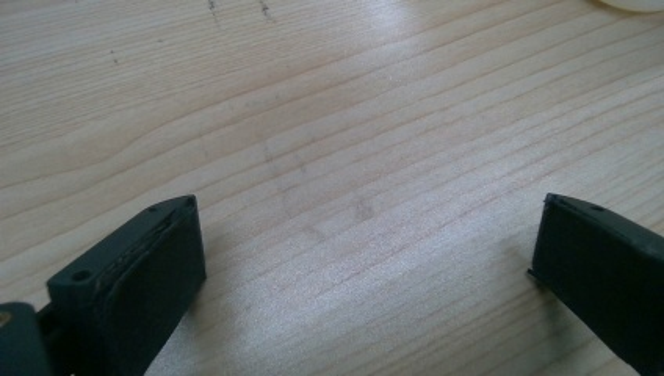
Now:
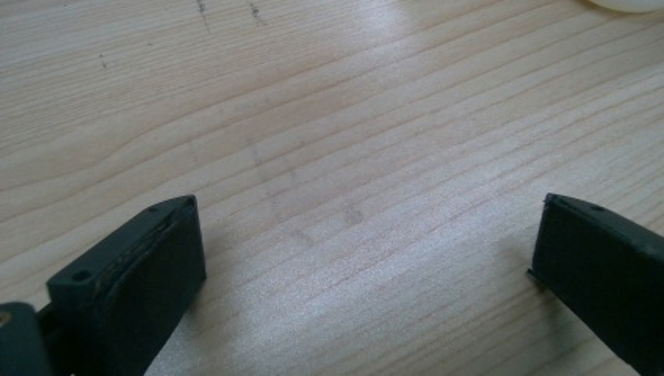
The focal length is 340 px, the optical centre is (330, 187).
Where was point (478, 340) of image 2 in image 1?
[488, 336]
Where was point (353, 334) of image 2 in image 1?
[364, 328]
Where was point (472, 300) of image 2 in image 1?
[482, 295]
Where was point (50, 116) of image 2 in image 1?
[63, 111]
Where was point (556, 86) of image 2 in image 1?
[566, 85]
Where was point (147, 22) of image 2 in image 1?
[158, 19]
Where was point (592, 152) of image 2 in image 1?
[602, 151]
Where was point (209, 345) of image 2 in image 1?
[221, 338]
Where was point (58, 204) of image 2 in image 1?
[71, 198]
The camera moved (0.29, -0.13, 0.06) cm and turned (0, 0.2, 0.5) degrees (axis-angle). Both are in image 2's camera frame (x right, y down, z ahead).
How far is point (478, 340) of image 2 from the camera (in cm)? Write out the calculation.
In image 1: (488, 336)
Lens distortion: small
With the camera's turn undone = (488, 336) rotated by (0, -0.2, -0.5) degrees = (488, 334)
Shift in x = 488 - 478 = 10 px
Pixels from centre = 488 - 330 = 158 px
Depth = (focal length · move right - pixels from centre · move ahead) / shift = (340 · 0.29 - 158 · 0.06) / 10 = (98.6 - 9.48) / 10 = 89.12 / 10 = 8.9 cm
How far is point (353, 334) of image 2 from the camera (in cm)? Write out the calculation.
In image 1: (364, 328)
Lens distortion: small
With the camera's turn undone = (364, 328) rotated by (0, -0.2, -0.5) degrees = (364, 328)
Shift in x = 364 - 353 = 11 px
Pixels from centre = 364 - 330 = 34 px
Depth = (focal length · move right - pixels from centre · move ahead) / shift = (340 · 0.29 - 34 · 0.06) / 11 = (98.6 - 2.04) / 11 = 96.56 / 11 = 8.8 cm
